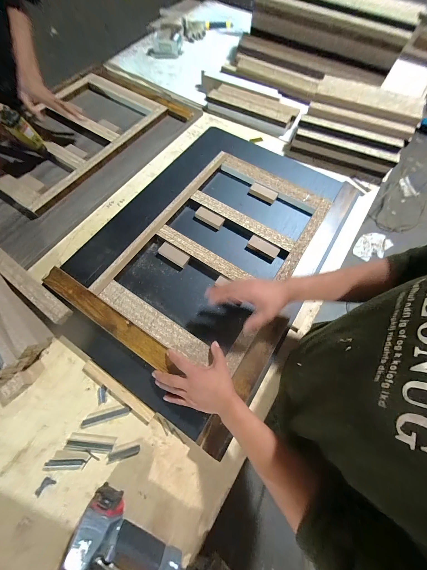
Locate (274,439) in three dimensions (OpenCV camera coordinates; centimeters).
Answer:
(8.8, 22.3, 30.8)

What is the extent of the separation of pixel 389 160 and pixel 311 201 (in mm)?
315

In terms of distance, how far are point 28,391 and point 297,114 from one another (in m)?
1.152

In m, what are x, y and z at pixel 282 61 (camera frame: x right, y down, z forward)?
(0.281, -0.912, 0.871)

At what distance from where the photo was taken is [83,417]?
42.4cm

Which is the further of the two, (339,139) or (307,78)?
(307,78)

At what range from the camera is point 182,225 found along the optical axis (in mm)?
576

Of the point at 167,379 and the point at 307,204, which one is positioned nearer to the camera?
the point at 167,379

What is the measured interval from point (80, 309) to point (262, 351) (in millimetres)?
408

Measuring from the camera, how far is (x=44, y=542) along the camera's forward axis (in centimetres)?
35.9

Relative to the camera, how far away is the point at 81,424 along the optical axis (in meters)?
0.420

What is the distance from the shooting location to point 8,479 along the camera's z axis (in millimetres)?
389

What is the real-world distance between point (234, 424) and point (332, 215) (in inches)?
22.52

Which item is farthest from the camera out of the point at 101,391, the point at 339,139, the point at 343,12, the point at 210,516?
the point at 343,12

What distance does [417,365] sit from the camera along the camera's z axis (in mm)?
170

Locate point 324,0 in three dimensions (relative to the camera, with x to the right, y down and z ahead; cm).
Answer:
(41.7, -107.2, 80.4)

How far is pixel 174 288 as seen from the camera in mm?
517

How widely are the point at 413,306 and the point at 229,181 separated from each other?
592 millimetres

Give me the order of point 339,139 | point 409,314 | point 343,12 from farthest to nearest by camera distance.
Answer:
point 343,12
point 339,139
point 409,314

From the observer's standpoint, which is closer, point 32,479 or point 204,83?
point 32,479

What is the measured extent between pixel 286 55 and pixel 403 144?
23.87 inches

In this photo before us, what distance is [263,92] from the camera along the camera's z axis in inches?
31.10

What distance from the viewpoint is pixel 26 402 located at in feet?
1.436
